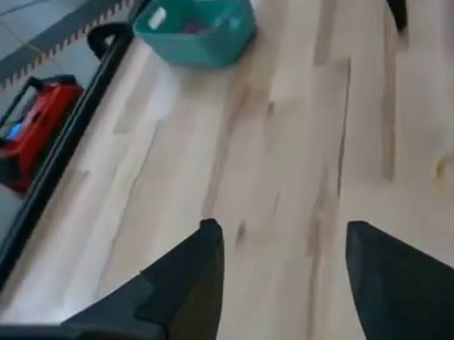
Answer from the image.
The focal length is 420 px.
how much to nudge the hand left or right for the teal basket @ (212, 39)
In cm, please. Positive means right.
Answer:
-5.3
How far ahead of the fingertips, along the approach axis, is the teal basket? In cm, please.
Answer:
40.1
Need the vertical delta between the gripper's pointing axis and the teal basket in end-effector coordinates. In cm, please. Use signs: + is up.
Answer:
+2.9
